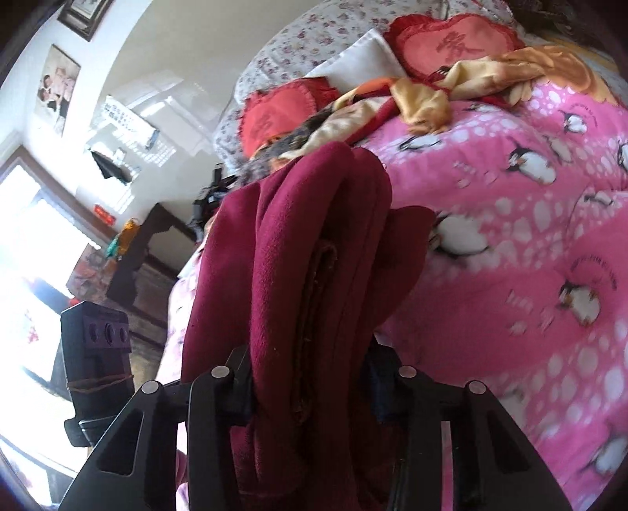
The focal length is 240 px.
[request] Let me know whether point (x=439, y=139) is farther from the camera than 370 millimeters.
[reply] No
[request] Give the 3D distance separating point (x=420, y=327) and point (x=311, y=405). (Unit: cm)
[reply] 10.1 centimeters
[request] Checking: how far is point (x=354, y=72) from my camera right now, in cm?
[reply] 49.8 centimeters
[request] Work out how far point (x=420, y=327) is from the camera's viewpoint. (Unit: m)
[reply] 0.151 meters
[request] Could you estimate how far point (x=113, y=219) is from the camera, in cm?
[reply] 170.6 centimeters
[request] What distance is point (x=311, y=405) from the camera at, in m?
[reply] 0.083 meters
